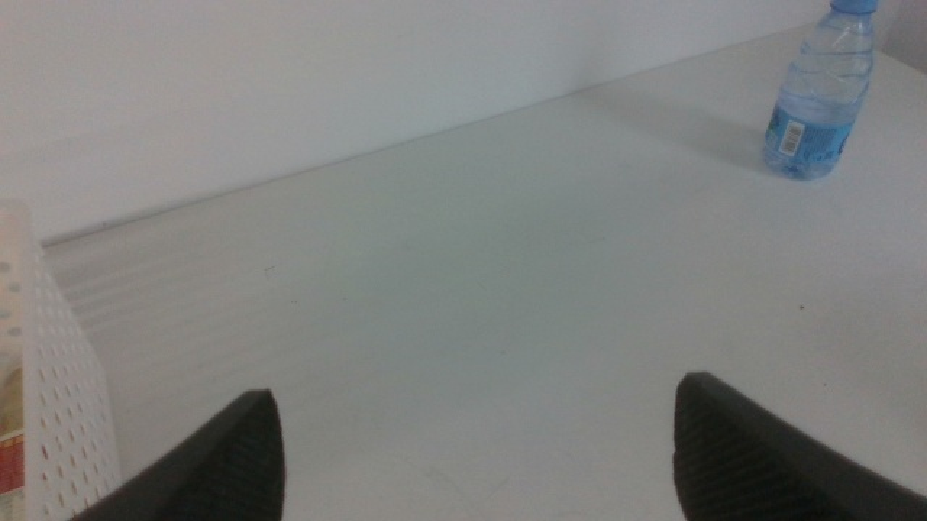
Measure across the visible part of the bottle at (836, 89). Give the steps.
Real size ≈ 6.2 cm
Edges: (789, 69), (863, 101)
Size in pixels = sqrt((863 - 789)^2 + (101 - 69)^2) = 81 px
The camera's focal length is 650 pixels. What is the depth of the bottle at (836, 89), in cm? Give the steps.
Distance = focal length * real size / size in pixels = 650 * 6.2 / 81 = 49.8 cm
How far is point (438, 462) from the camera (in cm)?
41.0
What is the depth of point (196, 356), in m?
0.488
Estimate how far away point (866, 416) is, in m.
0.415
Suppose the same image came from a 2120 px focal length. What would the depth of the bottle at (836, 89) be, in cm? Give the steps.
Distance = focal length * real size / size in pixels = 2120 * 6.2 / 81 = 162.3 cm
